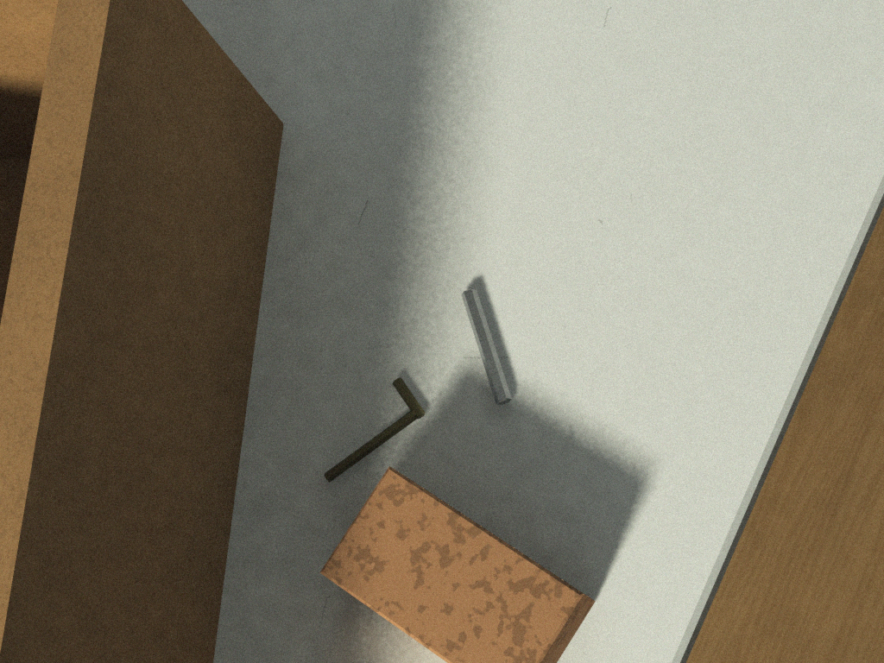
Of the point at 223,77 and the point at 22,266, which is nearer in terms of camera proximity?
the point at 22,266

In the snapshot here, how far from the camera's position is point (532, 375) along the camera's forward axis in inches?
15.96

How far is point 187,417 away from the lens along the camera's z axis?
38.1 centimetres

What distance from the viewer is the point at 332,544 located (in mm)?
406

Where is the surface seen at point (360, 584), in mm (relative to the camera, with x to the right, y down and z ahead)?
(-22, 69, 372)

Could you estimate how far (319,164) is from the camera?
1.442ft

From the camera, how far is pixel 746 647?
1.190m

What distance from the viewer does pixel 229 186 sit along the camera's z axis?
40.4 cm

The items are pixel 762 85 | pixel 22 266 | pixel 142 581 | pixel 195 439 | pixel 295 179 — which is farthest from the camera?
pixel 295 179

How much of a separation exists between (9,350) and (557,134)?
18.9 centimetres

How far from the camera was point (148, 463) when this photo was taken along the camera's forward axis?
1.173ft

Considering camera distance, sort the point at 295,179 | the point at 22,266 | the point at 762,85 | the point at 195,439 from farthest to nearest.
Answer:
the point at 295,179
the point at 762,85
the point at 195,439
the point at 22,266

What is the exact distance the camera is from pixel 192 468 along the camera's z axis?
38.5 cm

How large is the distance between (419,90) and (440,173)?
0.100ft

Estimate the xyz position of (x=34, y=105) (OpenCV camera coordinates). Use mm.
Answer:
(-124, -69, 414)

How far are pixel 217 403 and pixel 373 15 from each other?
0.466 feet

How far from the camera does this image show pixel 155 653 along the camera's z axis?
14.41 inches

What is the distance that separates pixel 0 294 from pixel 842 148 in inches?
10.75

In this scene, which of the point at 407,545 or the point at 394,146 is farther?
the point at 394,146

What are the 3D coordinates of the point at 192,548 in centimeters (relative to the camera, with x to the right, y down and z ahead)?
(-7.1, 6.2, 38.7)

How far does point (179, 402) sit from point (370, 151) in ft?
0.364

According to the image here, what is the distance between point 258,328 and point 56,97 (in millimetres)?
123
